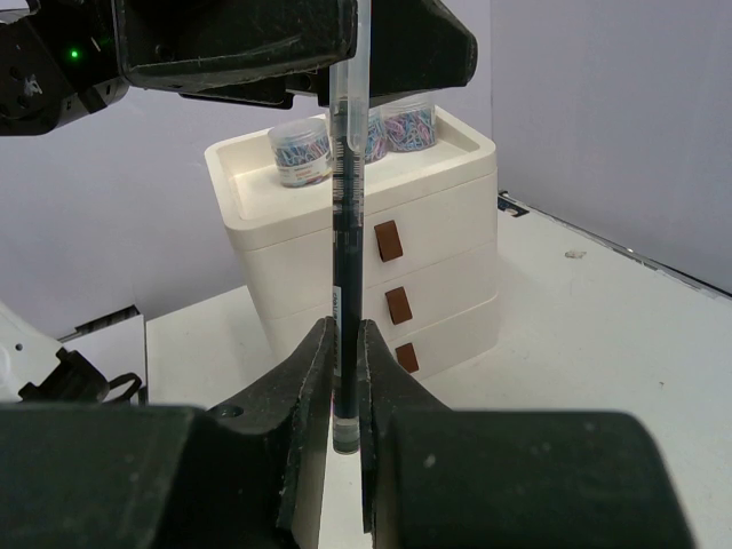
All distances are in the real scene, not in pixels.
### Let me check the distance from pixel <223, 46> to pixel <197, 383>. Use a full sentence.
A straight line from pixel <223, 46> to pixel <197, 383> would be 54.6 centimeters long.

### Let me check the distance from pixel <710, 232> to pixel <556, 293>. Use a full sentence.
A straight line from pixel <710, 232> to pixel <556, 293> would be 21.1 centimeters long.

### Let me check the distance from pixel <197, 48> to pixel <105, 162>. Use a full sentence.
A straight line from pixel <197, 48> to pixel <105, 162> would be 61.8 centimeters long.

